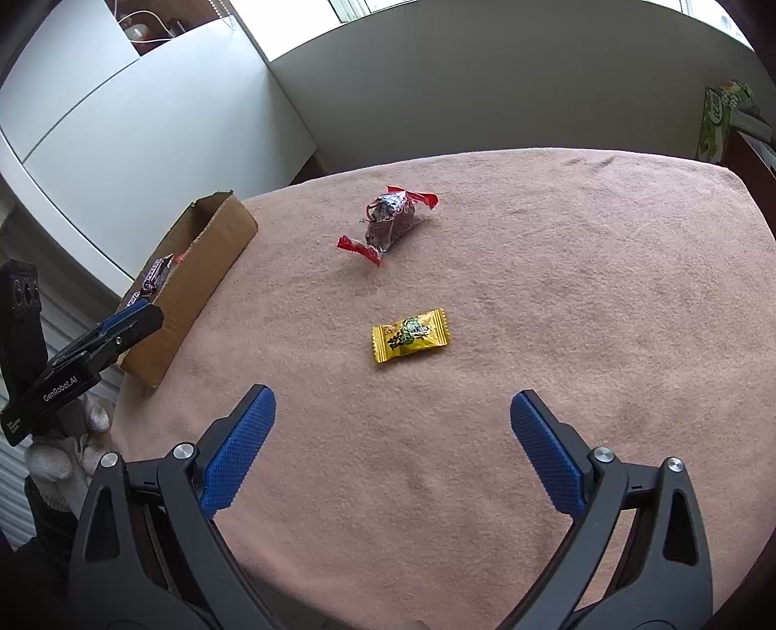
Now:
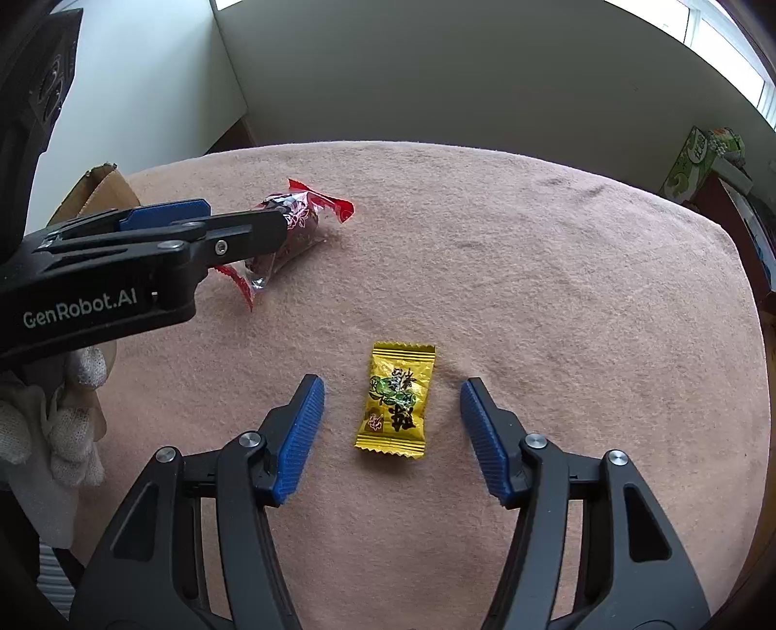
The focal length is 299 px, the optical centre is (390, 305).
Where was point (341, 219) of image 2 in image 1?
[430, 207]
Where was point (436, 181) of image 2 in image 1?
[489, 176]
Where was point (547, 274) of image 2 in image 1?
[573, 221]
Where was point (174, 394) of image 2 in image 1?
[316, 334]
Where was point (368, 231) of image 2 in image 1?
[449, 213]
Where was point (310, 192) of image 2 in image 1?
[406, 191]
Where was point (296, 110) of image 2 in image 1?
[362, 142]
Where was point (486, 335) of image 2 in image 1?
[535, 261]
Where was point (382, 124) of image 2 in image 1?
[441, 144]
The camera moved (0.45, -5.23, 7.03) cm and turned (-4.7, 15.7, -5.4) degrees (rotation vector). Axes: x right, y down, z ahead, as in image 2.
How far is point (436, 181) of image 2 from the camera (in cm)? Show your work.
Match in image 1: (489, 176)
Lens distortion: too large to triangulate
Depth by eye ≈ 18.3 cm
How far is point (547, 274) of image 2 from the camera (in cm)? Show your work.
Match in image 1: (573, 221)
Lens distortion: too large to triangulate
Depth by eye ≈ 14.4 cm
